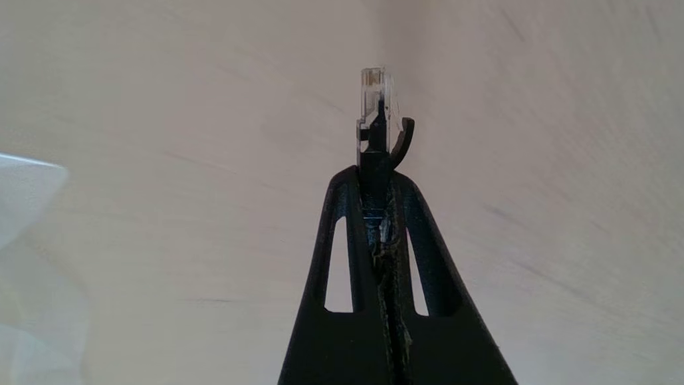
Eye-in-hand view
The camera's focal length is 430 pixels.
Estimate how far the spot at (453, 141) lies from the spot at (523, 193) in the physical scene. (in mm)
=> From the spot at (523, 193) to the spot at (453, 141) it is 29 mm.
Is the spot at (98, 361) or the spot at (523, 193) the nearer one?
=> Measured from the camera, the closer of the spot at (98, 361) and the spot at (523, 193) is the spot at (523, 193).
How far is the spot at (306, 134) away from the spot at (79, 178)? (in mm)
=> The real-world distance between the spot at (306, 134) and the spot at (79, 178) is approximately 102 mm.
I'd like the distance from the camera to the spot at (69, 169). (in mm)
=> By my estimate, the spot at (69, 169) is 181 mm from the camera.
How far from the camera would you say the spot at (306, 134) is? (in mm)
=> The spot at (306, 134) sits 158 mm from the camera.
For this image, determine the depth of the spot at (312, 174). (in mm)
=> From where the picture was taken, the spot at (312, 174) is about 162 mm away.
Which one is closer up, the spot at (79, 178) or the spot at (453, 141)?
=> Between the spot at (79, 178) and the spot at (453, 141), the one that comes first in depth is the spot at (453, 141).
